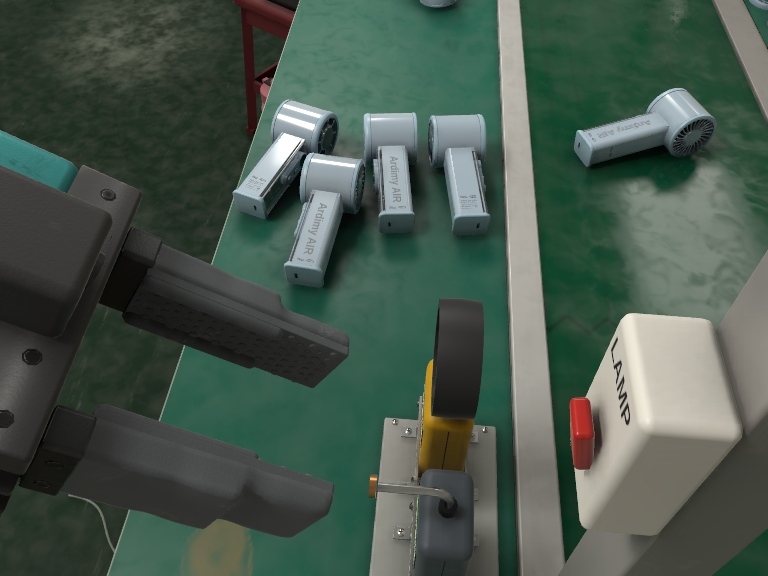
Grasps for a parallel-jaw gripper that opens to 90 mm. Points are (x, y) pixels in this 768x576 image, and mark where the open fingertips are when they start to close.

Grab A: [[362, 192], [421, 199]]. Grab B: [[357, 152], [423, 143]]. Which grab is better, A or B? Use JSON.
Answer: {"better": "B", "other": "blocked"}

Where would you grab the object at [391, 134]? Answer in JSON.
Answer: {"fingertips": [[361, 175], [421, 189]]}

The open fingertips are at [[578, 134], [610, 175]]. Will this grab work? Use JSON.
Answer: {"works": false, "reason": "off_balance"}

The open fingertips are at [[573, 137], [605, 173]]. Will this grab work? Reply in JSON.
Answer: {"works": false, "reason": "off_balance"}

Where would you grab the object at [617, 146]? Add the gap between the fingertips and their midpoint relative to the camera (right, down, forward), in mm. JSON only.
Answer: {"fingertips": [[642, 106], [677, 148]], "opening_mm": 86, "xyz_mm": [342, -200, 853]}

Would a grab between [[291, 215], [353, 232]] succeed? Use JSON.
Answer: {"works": true}

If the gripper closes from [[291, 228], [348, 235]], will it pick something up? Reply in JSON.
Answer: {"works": true}

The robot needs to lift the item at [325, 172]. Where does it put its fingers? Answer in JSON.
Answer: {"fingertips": [[292, 227], [347, 235]]}

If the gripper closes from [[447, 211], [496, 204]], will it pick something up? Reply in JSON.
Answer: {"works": false, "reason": "off_balance"}

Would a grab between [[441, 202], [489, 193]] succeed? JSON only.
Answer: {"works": true}

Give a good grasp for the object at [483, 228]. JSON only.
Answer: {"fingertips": [[437, 187], [489, 184]]}

